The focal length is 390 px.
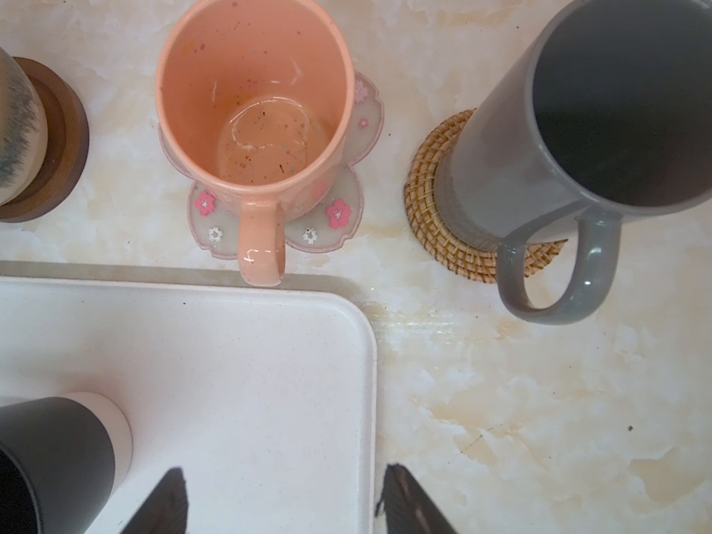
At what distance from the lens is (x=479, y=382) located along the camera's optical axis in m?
0.265

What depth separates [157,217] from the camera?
247 millimetres

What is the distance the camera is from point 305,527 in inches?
9.46

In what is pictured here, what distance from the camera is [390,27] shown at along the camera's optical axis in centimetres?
27.9

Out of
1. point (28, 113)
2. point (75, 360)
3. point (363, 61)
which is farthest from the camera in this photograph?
point (363, 61)

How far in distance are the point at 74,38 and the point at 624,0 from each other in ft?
1.047

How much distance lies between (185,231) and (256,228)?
0.107 m

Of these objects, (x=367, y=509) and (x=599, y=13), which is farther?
(x=367, y=509)

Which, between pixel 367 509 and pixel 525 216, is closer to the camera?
pixel 525 216

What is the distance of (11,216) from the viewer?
22.2 centimetres

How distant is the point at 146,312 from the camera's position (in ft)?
0.780

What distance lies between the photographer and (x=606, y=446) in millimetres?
271

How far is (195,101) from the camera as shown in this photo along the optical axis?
195 mm

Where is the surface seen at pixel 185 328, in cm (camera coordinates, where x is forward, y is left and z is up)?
(24.0, 11.3, -3.8)

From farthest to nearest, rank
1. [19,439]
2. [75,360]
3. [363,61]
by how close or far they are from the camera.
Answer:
[363,61] > [75,360] > [19,439]

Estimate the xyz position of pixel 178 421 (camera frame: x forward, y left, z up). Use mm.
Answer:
(235, 116, -94)

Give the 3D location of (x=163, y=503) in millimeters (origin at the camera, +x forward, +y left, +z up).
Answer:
(72, 39, -45)

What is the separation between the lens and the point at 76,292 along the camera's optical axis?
0.761ft

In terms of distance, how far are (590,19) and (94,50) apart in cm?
29.5

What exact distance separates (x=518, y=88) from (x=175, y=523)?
17.0 centimetres

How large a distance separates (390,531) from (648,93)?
0.201m

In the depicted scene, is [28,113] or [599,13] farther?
[28,113]

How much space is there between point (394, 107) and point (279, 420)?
210 millimetres
